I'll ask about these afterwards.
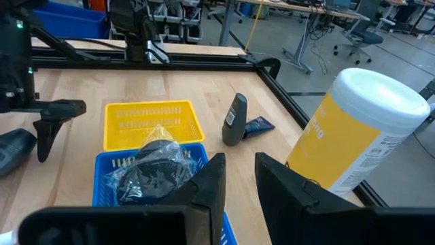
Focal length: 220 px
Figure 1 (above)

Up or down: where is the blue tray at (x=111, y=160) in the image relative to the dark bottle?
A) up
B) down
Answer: B)
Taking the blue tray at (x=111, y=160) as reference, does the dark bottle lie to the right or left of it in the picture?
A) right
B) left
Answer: A)
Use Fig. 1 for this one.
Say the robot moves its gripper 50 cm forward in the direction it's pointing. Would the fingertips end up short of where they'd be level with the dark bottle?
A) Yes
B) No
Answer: B)
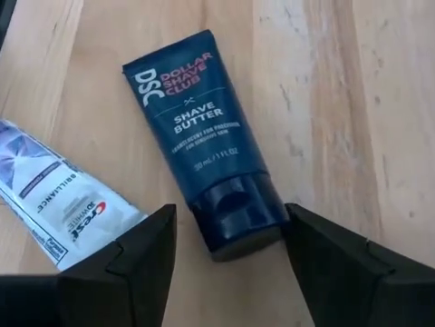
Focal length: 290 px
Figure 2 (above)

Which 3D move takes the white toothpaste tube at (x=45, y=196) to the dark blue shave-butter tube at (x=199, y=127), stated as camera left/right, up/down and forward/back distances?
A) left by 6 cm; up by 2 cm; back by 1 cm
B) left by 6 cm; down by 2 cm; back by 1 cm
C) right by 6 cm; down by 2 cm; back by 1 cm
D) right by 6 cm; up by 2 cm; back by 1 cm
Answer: D)
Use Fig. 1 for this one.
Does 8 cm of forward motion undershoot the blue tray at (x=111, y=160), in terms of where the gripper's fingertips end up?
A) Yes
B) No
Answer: A)
